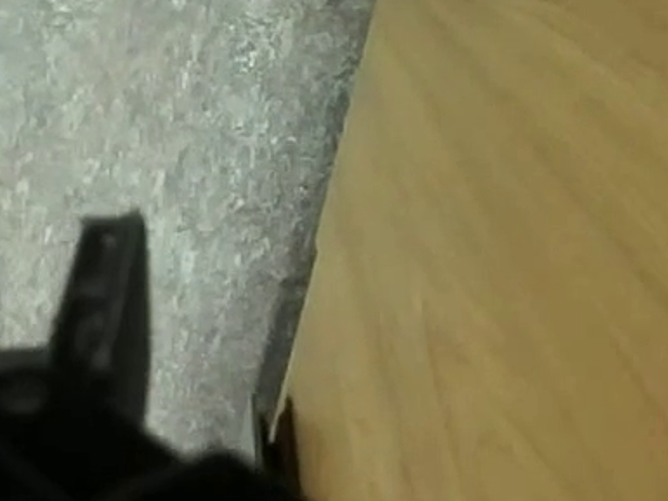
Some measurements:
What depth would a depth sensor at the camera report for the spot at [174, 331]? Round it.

98 cm

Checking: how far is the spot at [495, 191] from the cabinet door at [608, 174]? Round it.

10 cm

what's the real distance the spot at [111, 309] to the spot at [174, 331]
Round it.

85 cm

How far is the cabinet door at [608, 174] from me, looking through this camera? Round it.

37 cm

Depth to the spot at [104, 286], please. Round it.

14 cm

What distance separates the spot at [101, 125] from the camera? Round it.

92 cm

